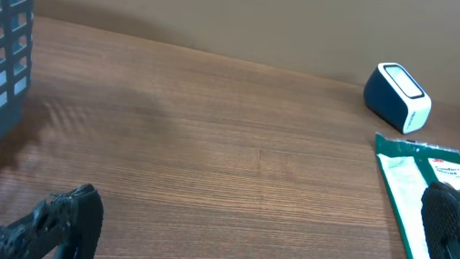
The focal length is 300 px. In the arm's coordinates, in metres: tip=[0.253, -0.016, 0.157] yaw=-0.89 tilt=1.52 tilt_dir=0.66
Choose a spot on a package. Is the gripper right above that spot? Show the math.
Package: pixel (416, 164)
Where the gripper would land: below the picture
Offset right in the picture ≈ 0.269 m
Offset up in the picture ≈ 0.261 m
Picture right, in the arm's axes = (cos(yaw), sin(yaw)) = (cos(-0.89), sin(-0.89)) = (0.629, -0.777)
Picture up, in the arm's axes = (-sin(yaw), cos(yaw)) = (0.777, 0.629)
Move = offset right × picture right + offset up × picture up = 0.269 × (0.629, -0.777) + 0.261 × (0.777, 0.629) = (0.372, -0.045) m
Target = tip + move = (0.253, -0.016) + (0.372, -0.045) = (0.625, -0.061) m
Distance to move = √(0.372² + (-0.045)²) = 0.375 m
Lined up (within 0.02 m)? 0.375 ≥ 0.02, so no
